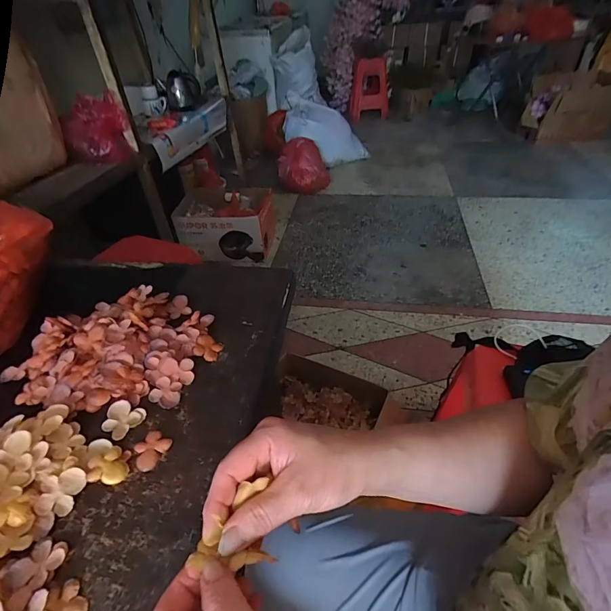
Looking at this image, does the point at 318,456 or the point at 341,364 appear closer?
the point at 318,456

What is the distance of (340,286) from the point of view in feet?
5.83

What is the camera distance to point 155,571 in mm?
275

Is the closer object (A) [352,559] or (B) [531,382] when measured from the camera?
(B) [531,382]

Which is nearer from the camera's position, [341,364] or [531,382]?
[531,382]

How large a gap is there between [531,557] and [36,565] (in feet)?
1.15

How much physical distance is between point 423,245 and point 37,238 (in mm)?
1831

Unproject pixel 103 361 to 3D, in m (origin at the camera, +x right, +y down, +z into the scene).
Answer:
(-0.218, 0.060, 0.406)

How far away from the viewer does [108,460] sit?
0.34 meters

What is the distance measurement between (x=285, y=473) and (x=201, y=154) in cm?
237.5

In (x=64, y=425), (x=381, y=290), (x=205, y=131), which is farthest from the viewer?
(x=205, y=131)

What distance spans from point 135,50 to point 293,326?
6.096 ft

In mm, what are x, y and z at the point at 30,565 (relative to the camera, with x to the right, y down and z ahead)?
(-203, 192, 278)

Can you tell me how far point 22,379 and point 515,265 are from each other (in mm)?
1945

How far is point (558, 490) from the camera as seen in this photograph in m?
0.24

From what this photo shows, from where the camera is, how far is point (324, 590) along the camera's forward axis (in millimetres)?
449

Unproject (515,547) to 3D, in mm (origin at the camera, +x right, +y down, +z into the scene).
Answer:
(149, 171, 267)

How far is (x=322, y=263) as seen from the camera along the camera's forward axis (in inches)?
75.48

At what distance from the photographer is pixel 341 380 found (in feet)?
3.56

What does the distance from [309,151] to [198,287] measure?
218.5 cm

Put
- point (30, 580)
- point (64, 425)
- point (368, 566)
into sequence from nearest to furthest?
point (30, 580), point (64, 425), point (368, 566)

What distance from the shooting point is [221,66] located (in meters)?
2.11

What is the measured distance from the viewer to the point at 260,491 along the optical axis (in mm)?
253
